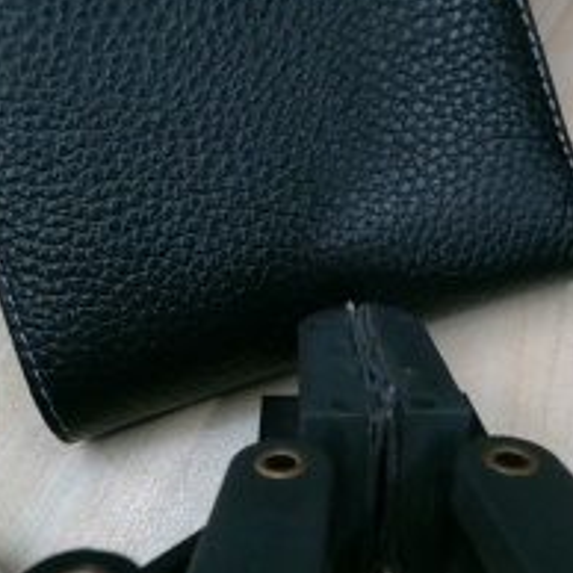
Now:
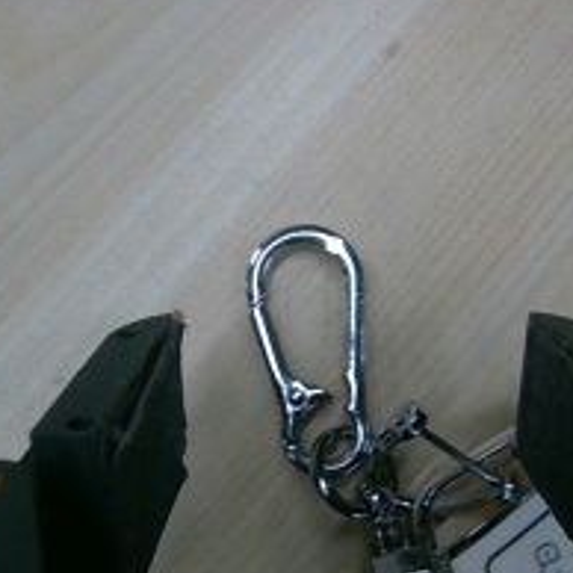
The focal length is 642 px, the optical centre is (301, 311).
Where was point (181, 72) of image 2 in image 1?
out of view
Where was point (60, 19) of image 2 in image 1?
out of view
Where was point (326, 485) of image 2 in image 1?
out of view
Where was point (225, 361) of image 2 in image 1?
out of view
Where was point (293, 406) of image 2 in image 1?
out of view
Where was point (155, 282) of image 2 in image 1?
out of view
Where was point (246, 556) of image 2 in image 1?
out of view
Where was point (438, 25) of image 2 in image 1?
out of view
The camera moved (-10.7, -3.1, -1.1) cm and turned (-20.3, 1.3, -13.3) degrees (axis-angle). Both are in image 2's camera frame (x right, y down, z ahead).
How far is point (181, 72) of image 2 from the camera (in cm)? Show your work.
Match in image 1: out of view, so can't triangulate
Depth ≈ 12.7 cm
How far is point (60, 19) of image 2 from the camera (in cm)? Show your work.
Match in image 1: out of view, so can't triangulate
Depth ≈ 12.8 cm
